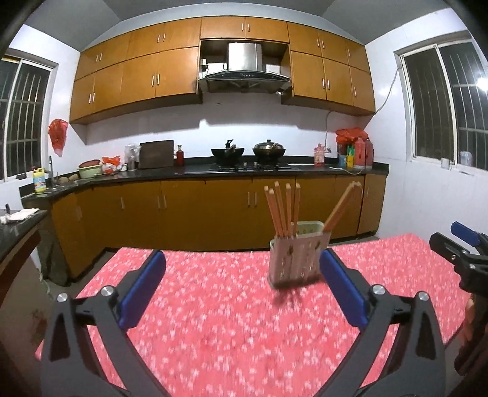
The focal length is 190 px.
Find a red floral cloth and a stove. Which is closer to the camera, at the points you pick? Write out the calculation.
Red floral cloth: pixel (214, 331), depth ≈ 28.6 cm
Stove: pixel (241, 167), depth ≈ 166.0 cm
Compare the depths: 28.6 < 166.0
Closer to the camera: red floral cloth
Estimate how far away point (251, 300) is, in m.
0.38
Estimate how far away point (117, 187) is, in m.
1.41
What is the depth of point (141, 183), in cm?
143.6
